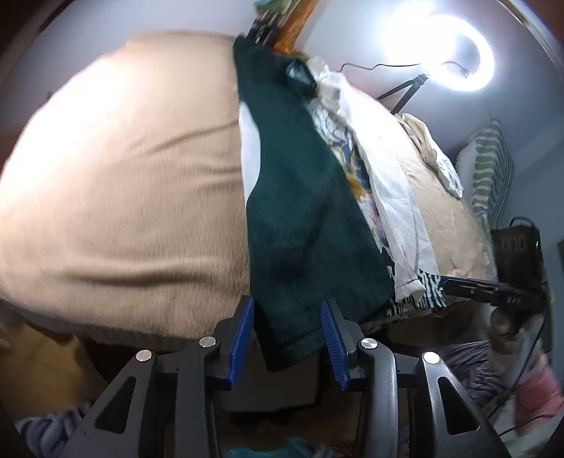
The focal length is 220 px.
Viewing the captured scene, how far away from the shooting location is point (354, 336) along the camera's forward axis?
81 millimetres

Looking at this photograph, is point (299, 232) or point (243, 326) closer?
point (243, 326)

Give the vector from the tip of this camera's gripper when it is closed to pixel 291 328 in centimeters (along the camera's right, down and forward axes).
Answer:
(0.5, 1.9, -0.2)

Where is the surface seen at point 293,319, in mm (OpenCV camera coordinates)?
(6, 48, 131)

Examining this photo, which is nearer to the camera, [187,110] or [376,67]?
[187,110]

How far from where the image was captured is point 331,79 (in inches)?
13.83

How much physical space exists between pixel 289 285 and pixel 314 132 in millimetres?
186

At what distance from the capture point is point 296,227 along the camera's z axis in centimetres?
15.7

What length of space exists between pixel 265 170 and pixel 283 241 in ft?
0.212

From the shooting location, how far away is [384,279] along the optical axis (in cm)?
17.9

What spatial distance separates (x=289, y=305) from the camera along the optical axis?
13.3 cm

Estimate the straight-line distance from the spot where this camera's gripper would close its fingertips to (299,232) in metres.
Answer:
0.050

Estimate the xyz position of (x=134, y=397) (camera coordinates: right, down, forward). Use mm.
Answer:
(-47, 49, 43)

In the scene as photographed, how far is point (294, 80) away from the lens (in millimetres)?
270

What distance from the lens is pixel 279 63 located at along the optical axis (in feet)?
1.007

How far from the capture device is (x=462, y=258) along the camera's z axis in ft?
1.099

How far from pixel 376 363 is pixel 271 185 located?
14.1 cm

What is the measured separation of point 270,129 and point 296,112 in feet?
0.225

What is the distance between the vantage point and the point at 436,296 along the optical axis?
7.08 inches

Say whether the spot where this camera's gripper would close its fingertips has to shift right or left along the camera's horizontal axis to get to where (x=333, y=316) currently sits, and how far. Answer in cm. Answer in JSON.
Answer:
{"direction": "right", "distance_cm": 2.3}

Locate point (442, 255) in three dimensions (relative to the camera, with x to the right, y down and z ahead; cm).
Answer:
(26.0, 2.1, 28.8)

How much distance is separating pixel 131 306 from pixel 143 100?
0.669ft

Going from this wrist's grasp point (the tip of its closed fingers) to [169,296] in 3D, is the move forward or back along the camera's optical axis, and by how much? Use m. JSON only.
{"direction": "back", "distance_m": 0.023}

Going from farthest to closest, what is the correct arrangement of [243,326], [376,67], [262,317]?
[376,67] → [262,317] → [243,326]

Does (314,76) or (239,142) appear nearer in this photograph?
(239,142)

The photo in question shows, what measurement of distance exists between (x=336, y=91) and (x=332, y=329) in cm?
33.5

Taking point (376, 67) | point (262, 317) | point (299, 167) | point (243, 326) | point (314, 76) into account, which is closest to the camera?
point (243, 326)
